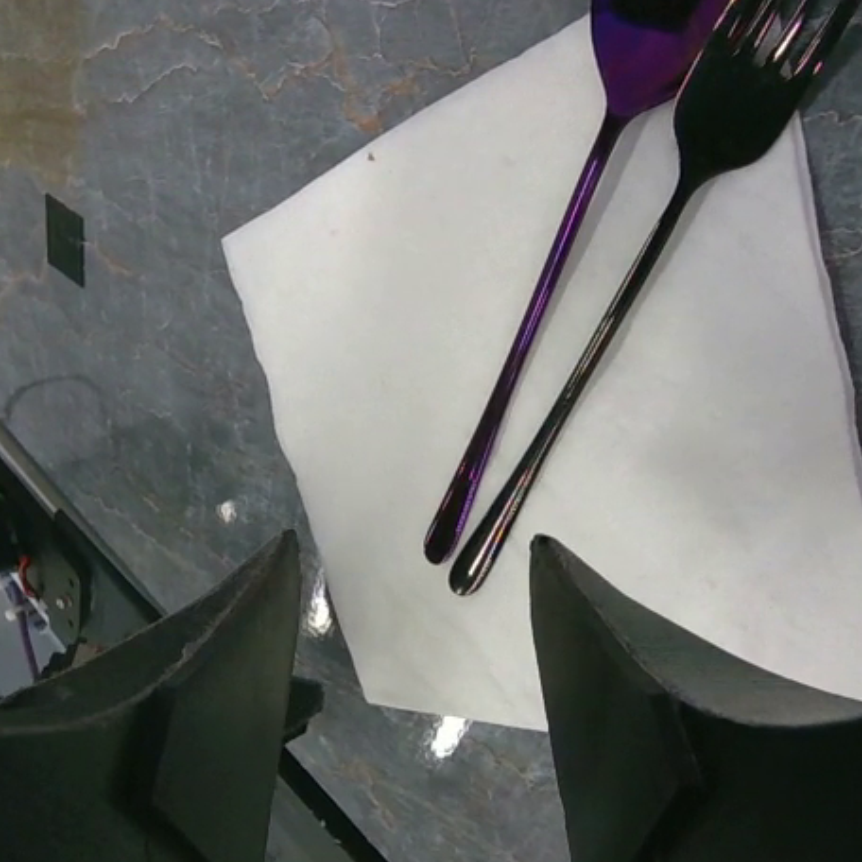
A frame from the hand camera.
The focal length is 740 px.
Query: Advancing 2 inches: do the gripper fingertips stop short of the purple spoon located at (647, 40)?
Options: Yes | No
Result: Yes
Query: Compared with the purple spoon located at (647, 40), is the napkin located at (706, 484) down or up in the picture?
Options: up | down
Result: down
Query: With the purple spoon located at (647, 40) held still, would the gripper need to move right to line up with it?
Options: No | Yes
Result: Yes
